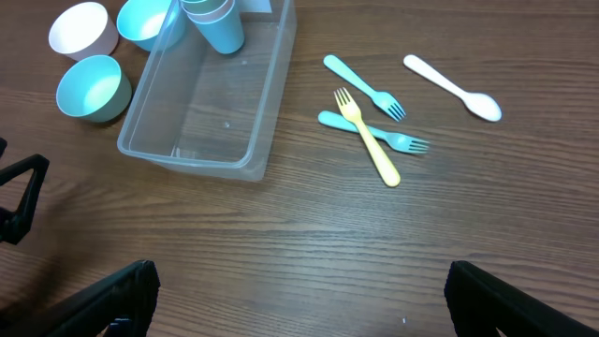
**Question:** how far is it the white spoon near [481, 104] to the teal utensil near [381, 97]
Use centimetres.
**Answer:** 13 centimetres

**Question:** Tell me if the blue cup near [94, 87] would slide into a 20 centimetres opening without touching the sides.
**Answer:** yes

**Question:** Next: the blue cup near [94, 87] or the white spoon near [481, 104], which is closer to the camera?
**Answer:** the white spoon

